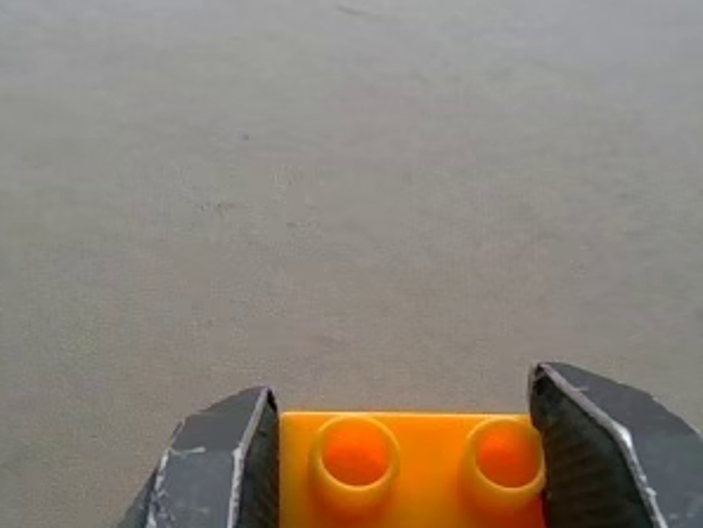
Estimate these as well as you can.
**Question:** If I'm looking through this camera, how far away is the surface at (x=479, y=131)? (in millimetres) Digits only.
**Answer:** 190

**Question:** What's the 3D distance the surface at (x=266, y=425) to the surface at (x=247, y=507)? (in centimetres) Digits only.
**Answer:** 1.6

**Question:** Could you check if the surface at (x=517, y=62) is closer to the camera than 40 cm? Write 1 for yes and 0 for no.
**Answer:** 1

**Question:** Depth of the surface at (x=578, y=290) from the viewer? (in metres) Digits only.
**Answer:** 0.163

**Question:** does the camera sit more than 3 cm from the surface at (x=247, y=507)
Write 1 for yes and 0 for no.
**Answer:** 1

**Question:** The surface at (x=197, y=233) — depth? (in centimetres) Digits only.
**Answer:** 16.6

